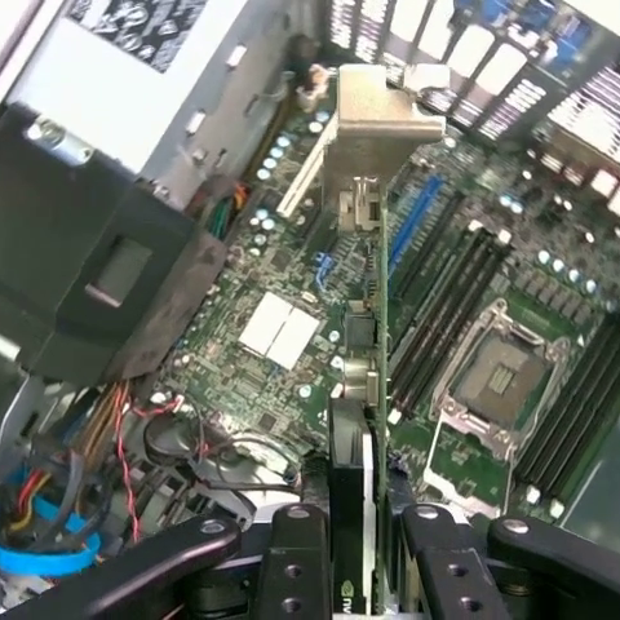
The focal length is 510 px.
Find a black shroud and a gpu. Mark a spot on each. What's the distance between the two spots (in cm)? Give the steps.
Black shroud: pixel (111, 271), depth ≈ 23.5 cm
Gpu: pixel (354, 451), depth ≈ 13.2 cm
Offset in the image plane ≈ 12.1 cm
Depth offset = 23.5 − 13.2 = 10.3 cm
Total distance = √(offset in the image plane² + depth offset²) = √(12.1² + 10.3²) = 15.9 cm
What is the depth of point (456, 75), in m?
0.316
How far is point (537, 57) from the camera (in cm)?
26.4
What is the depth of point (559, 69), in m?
0.263
